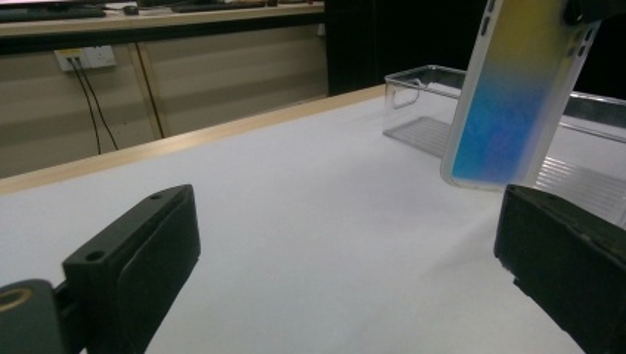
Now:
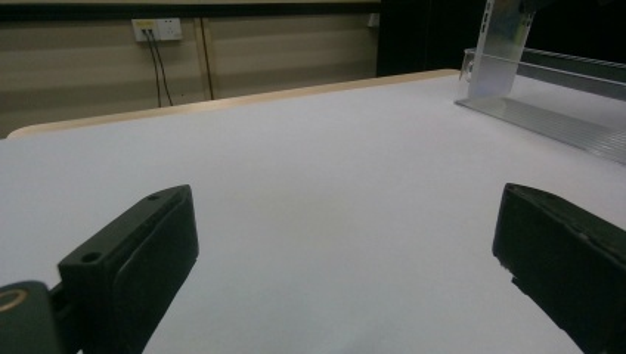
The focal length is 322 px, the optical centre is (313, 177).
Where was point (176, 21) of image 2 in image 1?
[107, 47]
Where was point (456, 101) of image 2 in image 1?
[384, 131]
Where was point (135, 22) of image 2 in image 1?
[58, 52]
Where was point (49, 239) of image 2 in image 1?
out of view
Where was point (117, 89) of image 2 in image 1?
[46, 124]
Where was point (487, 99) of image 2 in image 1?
[413, 129]
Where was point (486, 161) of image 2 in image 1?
[405, 216]
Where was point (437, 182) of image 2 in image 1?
[342, 257]
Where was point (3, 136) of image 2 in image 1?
out of view
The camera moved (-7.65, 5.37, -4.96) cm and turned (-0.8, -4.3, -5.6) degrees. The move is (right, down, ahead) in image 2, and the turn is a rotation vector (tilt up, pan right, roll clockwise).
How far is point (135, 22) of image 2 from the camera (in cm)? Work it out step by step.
Match in image 1: (58, 52)
Lens distortion: small
Without the rotation = (58, 52) rotated by (0.8, 4.3, 5.6) degrees = (106, 31)
Shift in x = 106 - 135 = -29 px
Pixels from centre = 106 - 313 = -207 px
Depth = (focal length × move right - pixels from centre × move ahead) / shift = (322 × (-7.65) - (-207) × (-4.96)) / (-29) = (-2463.3 - 1026.72) / (-29) = -3490.02 / (-29) = 120.3 cm
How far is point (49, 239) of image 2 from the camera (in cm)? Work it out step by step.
Match in image 1: out of view, so can't triangulate
Depth ≈ 21.1 cm
